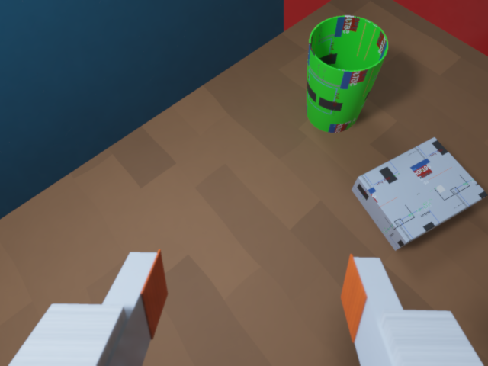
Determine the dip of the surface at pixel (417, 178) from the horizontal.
0 degrees
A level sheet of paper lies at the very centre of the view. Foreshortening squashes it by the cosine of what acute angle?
26 degrees
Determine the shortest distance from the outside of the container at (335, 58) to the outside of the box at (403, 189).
7 centimetres
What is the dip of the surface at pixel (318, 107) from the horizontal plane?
86 degrees
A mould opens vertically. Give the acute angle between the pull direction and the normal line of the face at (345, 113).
86 degrees
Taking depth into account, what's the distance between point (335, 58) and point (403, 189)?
18 centimetres
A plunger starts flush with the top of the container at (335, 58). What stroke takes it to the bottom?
11 centimetres
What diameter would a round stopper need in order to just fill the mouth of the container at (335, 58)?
8 centimetres
